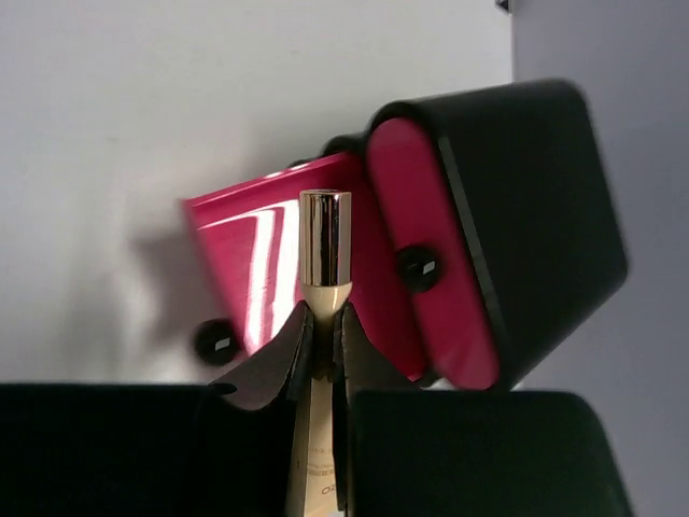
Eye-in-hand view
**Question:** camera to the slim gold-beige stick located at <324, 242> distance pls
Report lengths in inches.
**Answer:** approximately 5.5 in

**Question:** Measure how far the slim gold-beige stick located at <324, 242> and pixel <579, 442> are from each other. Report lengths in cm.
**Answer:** approximately 11.4 cm

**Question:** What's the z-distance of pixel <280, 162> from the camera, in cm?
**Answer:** approximately 37.9 cm

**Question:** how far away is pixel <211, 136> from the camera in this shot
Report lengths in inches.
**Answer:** approximately 13.6 in

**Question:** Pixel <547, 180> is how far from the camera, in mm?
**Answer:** approximately 285 mm

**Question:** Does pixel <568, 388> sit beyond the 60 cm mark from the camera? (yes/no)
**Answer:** no

